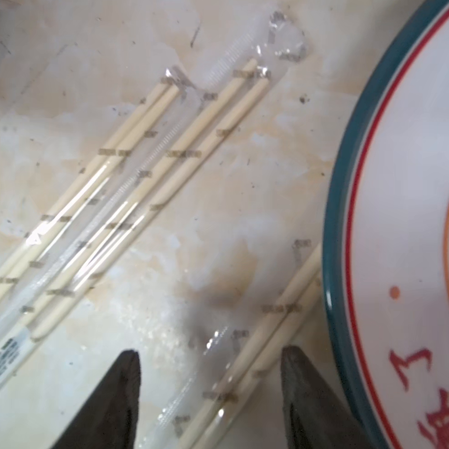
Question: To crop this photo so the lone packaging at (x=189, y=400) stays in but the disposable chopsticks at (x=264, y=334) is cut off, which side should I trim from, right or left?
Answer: right

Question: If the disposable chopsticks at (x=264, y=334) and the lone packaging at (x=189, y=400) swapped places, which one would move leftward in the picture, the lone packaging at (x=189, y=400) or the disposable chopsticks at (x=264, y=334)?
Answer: the disposable chopsticks

